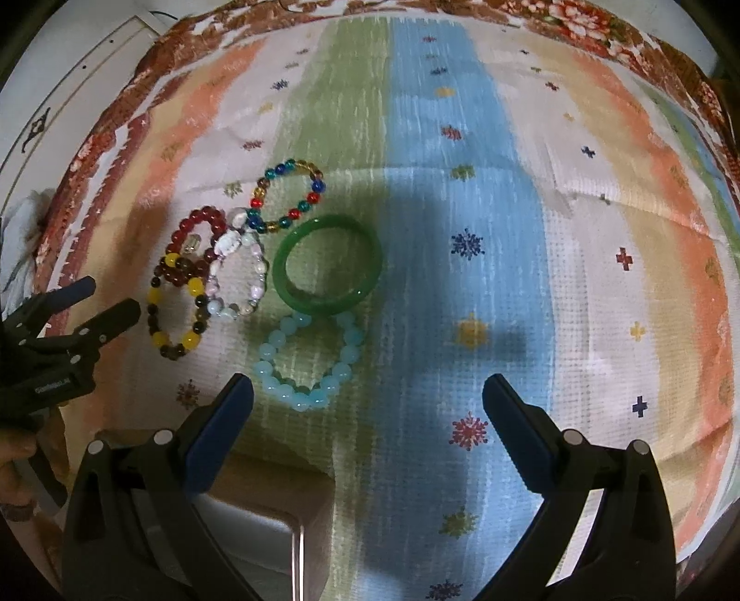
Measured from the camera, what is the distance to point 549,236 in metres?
0.172

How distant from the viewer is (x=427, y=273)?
6.98 inches

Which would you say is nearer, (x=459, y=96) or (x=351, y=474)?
(x=351, y=474)

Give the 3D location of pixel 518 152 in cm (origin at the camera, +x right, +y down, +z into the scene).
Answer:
(12.8, -12.6, 19.7)

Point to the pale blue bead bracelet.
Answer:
(308,361)

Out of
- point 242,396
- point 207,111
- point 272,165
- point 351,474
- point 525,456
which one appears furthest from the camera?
point 207,111

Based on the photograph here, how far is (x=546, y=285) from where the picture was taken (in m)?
0.164

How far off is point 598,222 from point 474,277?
13.1 cm

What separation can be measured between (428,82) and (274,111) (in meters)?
0.170

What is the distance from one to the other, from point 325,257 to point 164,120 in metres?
0.402

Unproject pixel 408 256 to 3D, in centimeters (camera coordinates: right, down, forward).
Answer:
(2.5, -2.7, 18.2)

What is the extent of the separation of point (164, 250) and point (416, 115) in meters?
0.264

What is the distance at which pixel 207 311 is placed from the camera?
0.601ft

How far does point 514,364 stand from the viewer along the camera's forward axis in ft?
0.504

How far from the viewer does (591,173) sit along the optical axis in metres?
0.183

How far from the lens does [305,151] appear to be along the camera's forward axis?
0.728ft

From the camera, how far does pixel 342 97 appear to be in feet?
0.788

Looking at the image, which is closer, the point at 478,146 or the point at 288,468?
the point at 288,468
